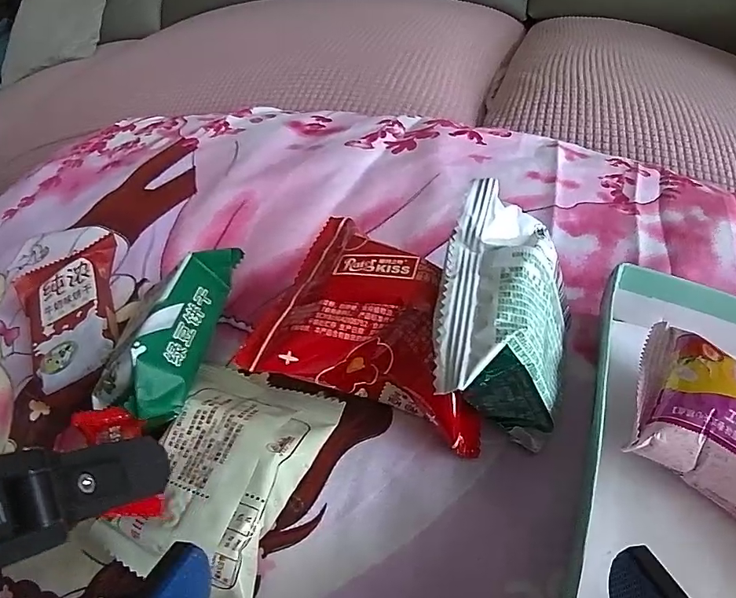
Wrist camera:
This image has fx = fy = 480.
- Do you think the surface at (261, 116) or the surface at (540, 462) is closer to the camera?
= surface at (540, 462)
- Which one is more distant from the lens: the surface at (248, 253) or the surface at (713, 406)?
= surface at (248, 253)
- Could you figure out which of the surface at (344, 122) and the surface at (710, 558) is farther away?
= surface at (344, 122)
- What depth would a depth sensor at the camera report for the surface at (558, 366)? Give it in cm.
= 15.0
- What's the length of the vector from the surface at (558, 366) to the surface at (713, 406)? Give it in cm.
= 5.4
